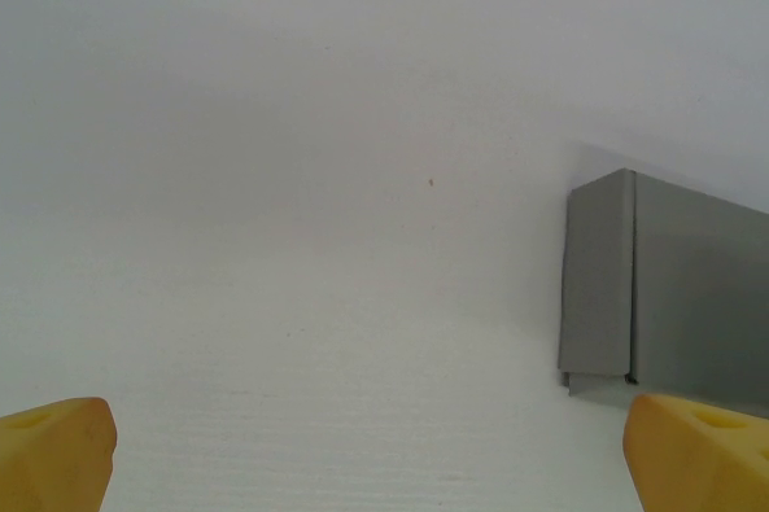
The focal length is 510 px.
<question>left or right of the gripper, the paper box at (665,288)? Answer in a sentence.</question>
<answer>For the paper box at (665,288), it's right.</answer>
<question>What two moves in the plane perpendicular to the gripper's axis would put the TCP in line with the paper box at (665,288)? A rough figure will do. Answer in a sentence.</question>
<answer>Move 13 cm to the right and 5 cm down.</answer>
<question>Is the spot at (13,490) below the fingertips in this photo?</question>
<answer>Yes.</answer>
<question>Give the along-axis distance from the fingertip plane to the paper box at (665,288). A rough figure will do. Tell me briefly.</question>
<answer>Something like 12 cm.</answer>
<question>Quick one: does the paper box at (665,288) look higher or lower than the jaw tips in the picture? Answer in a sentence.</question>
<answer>In the picture, the paper box at (665,288) appears higher than the jaw tips.</answer>
